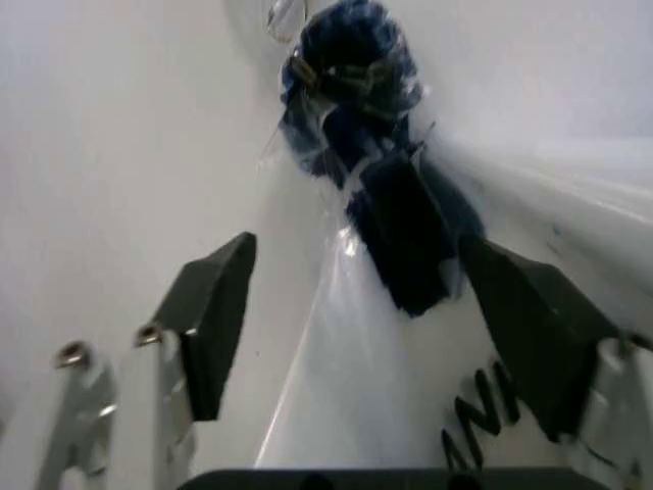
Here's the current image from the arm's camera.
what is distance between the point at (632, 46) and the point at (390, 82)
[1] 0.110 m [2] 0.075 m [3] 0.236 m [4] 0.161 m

2

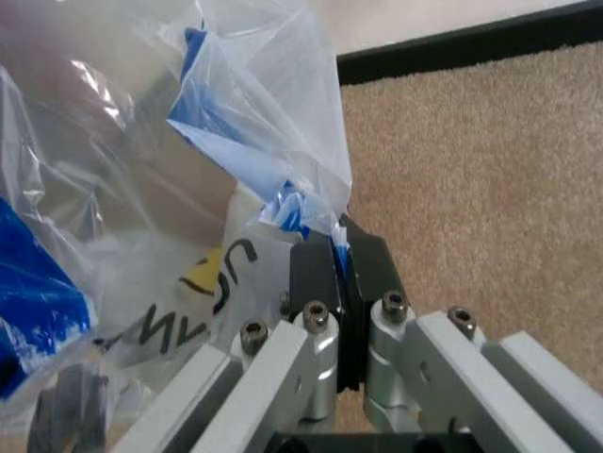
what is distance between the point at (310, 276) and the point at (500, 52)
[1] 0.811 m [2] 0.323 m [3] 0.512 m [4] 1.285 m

3

